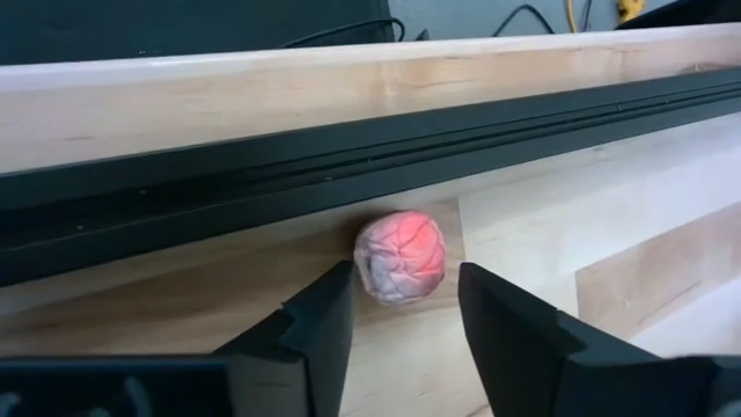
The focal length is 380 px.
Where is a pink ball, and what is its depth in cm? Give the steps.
Location: (402, 257)
Edge pixels: (360, 273), (444, 241)
Size in the image = sqrt((444 - 360)^2 + (273 - 241)^2) = 90 px
Physical size: about 2.6 cm
Distance from the camera = focal length * physical size / size in the image = 380 * 2.6 / 90 = 11.0 cm
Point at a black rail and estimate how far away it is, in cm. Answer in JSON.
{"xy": [349, 152], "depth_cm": 9.2}
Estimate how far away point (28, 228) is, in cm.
6.9
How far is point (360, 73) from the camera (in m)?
0.110
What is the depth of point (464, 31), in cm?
102.1
